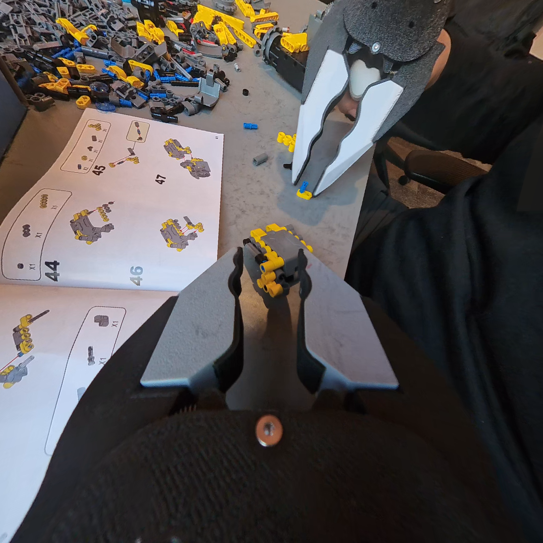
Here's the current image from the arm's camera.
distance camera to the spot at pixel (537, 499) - 12.6 centimetres
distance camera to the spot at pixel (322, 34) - 17.9 centimetres
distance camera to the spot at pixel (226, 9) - 36.4 centimetres
